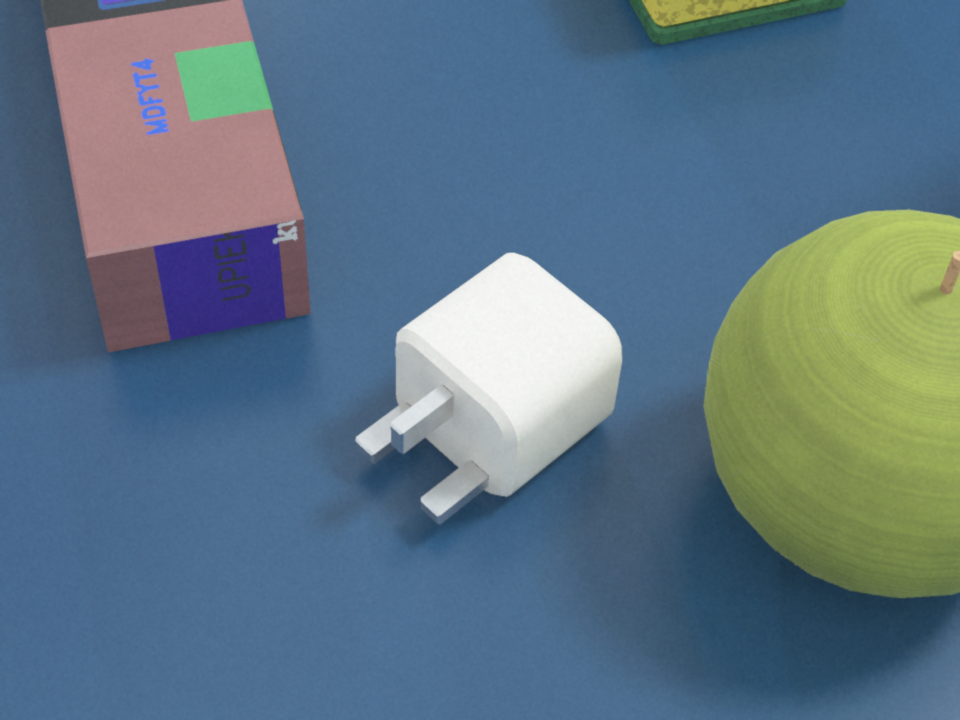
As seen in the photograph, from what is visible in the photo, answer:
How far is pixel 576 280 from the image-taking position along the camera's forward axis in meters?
0.431

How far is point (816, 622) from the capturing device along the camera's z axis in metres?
0.374

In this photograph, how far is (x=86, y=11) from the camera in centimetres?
43.0

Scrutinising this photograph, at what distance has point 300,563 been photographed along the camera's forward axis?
0.379m

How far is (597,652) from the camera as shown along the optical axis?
0.368 m

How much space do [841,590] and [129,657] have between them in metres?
0.157

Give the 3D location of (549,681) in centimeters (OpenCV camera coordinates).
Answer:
(1.5, 6.9, 36.3)

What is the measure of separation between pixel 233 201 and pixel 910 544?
0.171 meters

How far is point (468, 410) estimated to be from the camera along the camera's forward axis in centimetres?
37.2

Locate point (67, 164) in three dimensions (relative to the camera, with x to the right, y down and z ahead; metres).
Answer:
(-0.109, -0.052, 0.449)

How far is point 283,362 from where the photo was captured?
41.2 centimetres

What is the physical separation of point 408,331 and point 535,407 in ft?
0.111

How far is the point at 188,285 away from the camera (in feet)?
1.311

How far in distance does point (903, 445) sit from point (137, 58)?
21.3cm

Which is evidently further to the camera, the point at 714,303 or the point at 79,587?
the point at 714,303

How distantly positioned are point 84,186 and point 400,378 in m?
0.086

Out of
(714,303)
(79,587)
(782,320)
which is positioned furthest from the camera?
(714,303)

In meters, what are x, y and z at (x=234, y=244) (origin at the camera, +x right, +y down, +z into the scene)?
(-0.057, -0.027, 0.393)

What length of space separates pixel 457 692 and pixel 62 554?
0.308 feet

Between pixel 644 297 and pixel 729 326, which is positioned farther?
pixel 644 297

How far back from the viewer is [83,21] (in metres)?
0.428

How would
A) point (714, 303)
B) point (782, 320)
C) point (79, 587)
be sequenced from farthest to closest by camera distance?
1. point (714, 303)
2. point (79, 587)
3. point (782, 320)
